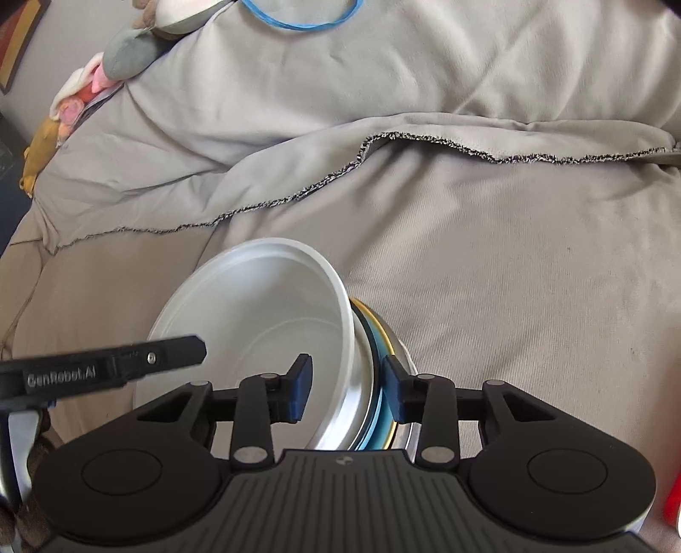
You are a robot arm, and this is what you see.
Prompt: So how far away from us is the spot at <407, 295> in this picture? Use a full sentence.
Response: The range from the camera to the spot at <407, 295> is 264 mm.

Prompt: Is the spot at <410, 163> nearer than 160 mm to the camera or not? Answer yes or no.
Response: No

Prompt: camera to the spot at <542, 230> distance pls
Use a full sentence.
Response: The distance from the camera to the spot at <542, 230> is 249 mm.

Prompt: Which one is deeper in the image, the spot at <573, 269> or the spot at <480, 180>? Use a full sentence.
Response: Of the spot at <480, 180> and the spot at <573, 269>, the one farther from the camera is the spot at <480, 180>.

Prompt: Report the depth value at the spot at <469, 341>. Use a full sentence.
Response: As far as I can tell, the spot at <469, 341> is 225 mm from the camera.

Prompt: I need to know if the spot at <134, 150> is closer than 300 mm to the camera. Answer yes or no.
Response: No

